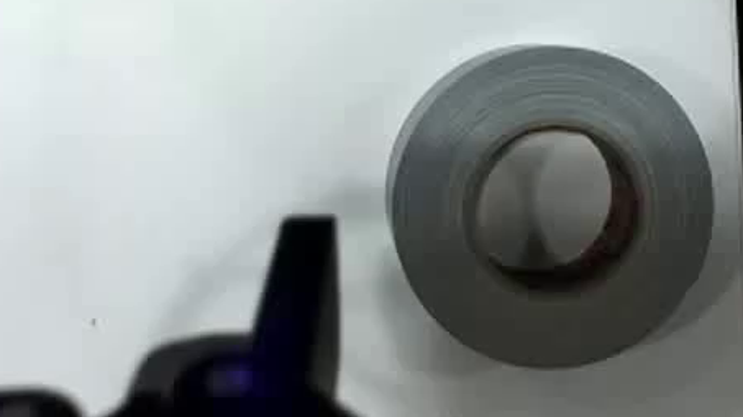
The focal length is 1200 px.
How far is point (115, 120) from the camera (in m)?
0.559
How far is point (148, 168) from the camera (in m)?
0.564
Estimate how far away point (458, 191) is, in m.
0.561
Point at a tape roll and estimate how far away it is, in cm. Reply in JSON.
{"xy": [558, 316], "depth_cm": 56.8}
